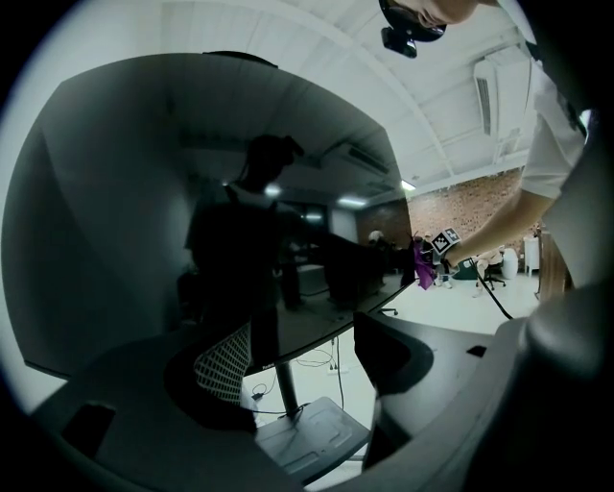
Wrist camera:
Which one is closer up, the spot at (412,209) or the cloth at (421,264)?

The cloth at (421,264)

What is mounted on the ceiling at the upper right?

An air conditioner

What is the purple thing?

A cloth

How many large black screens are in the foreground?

There is one large black screen.

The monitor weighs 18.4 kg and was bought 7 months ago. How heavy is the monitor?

18.4 kg

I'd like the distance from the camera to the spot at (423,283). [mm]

About 450mm

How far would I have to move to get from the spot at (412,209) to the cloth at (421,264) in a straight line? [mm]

About 5167mm

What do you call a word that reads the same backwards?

A palindrome

